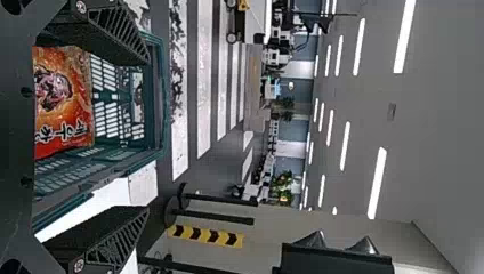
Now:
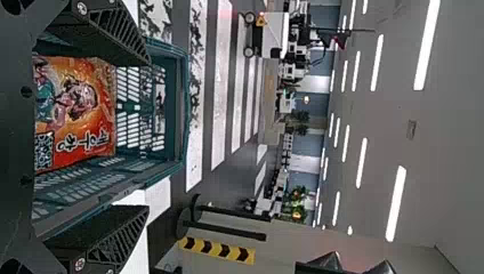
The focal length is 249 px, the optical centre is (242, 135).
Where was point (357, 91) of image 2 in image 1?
[340, 76]
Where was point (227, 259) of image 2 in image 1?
[216, 244]
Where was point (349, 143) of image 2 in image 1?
[333, 127]
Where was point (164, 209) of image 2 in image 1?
[152, 199]
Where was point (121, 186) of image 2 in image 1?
[101, 175]
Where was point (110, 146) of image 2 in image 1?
[88, 137]
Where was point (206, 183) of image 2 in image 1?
[192, 171]
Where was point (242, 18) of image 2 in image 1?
[224, 3]
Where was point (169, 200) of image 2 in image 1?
[156, 189]
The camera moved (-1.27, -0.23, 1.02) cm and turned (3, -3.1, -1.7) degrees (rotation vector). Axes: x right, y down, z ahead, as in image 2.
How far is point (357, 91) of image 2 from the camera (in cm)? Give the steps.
Match in image 1: (340, 76)
Lens distortion: small
Corrected for the turn = (340, 76) rotated by (-3, 3.1, 1.7) degrees = (356, 92)
Shift in x = 356 − 357 = -1 px, too small to triangulate
Depth ≈ 732.2 cm
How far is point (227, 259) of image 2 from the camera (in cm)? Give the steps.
Match in image 1: (216, 244)
Lens distortion: small
Corrected for the turn = (216, 244) rotated by (-3, 3.1, 1.7) degrees = (226, 259)
Shift in x = 226 − 227 = -1 px, too small to triangulate
Depth ≈ 245.5 cm
